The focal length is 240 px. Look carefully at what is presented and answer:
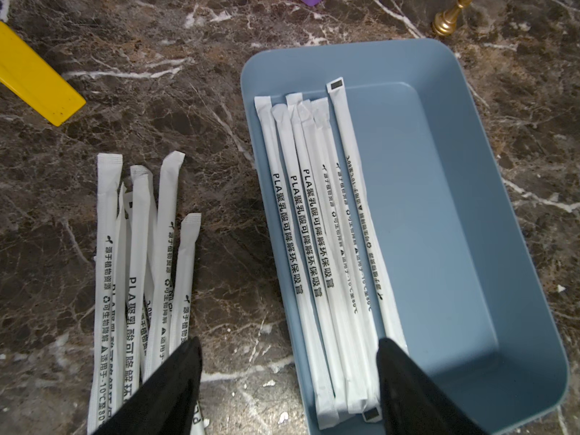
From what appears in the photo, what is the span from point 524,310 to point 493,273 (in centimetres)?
2.9

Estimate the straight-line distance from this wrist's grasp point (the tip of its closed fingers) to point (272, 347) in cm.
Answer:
9.6

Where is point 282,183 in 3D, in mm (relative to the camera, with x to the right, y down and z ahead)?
(-6, -26, 199)

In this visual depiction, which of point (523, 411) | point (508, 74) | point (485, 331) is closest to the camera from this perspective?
point (523, 411)

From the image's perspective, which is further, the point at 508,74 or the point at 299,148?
the point at 508,74

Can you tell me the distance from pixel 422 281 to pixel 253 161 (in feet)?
0.562

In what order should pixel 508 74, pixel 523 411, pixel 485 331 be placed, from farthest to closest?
pixel 508 74 → pixel 485 331 → pixel 523 411

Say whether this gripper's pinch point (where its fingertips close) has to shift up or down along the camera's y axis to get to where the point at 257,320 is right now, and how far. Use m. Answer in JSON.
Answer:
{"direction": "down", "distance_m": 0.024}

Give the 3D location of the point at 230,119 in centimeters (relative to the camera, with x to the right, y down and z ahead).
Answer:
(-5.2, -7.9, 20.8)

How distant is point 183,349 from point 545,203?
1.114ft

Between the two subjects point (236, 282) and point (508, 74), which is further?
point (508, 74)

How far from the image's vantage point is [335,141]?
0.716ft

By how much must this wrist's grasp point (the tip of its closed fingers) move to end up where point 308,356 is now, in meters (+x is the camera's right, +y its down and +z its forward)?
(0.016, 0.047, 0.084)

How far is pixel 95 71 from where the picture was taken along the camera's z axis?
0.641ft

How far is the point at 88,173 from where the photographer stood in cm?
18.1

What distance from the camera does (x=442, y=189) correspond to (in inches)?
9.04

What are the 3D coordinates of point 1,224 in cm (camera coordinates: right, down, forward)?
(-20.4, 0.5, 16.6)

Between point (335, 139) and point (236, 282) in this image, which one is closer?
point (236, 282)

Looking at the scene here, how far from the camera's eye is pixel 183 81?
0.207m

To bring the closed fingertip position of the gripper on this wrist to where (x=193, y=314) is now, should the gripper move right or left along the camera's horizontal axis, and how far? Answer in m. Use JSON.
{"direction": "left", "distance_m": 0.068}

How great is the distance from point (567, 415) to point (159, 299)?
0.338 meters

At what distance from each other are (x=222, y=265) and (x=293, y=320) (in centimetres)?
6.6

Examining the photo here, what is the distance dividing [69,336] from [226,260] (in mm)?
112

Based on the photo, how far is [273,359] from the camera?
18.1 centimetres

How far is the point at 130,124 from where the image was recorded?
0.193 meters

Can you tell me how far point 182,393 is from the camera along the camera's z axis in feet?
0.267

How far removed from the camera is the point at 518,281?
19.5 centimetres
